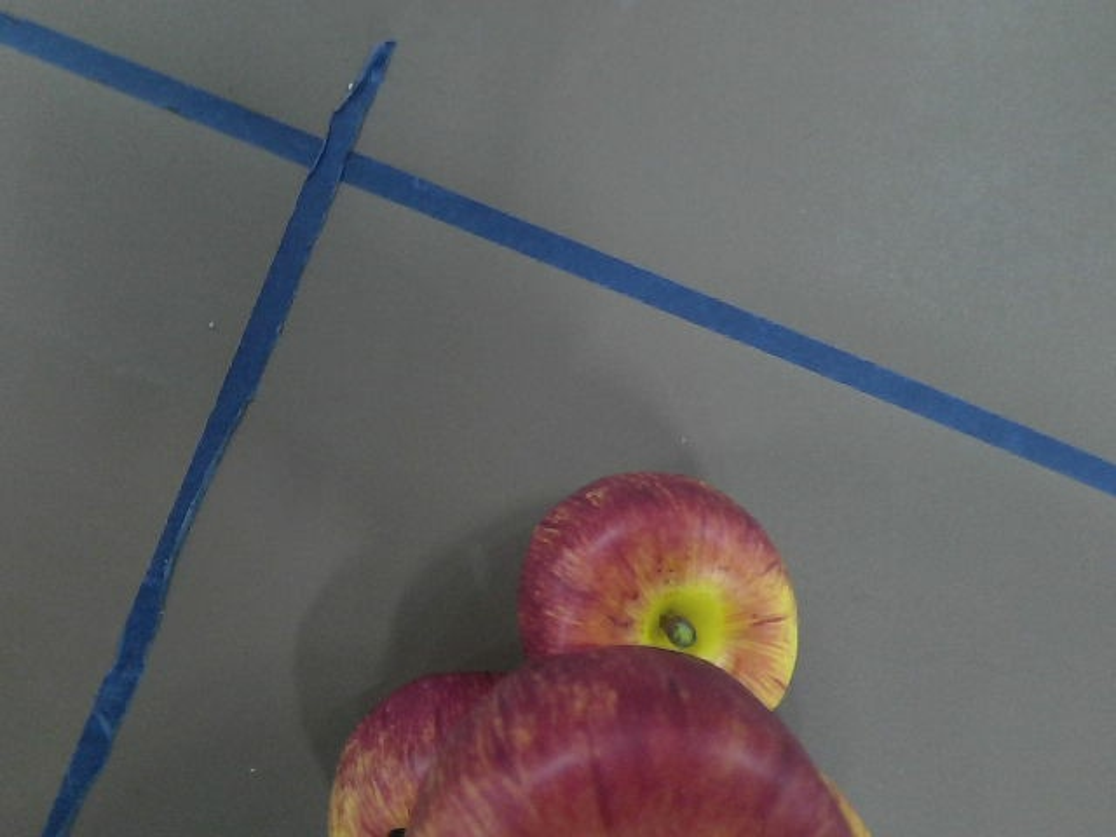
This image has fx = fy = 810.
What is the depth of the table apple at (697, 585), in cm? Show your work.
Physical size ≈ 6.8 cm
Edge pixels: (529, 548), (796, 608)
Size in the image = sqrt((796 - 529)^2 + (608 - 548)^2) = 274 px
Distance = focal length * physical size / size in the image = 810 * 6.8 / 274 = 20.1 cm
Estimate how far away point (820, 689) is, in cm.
26.0
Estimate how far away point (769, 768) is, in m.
0.13
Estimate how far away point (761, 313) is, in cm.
25.8
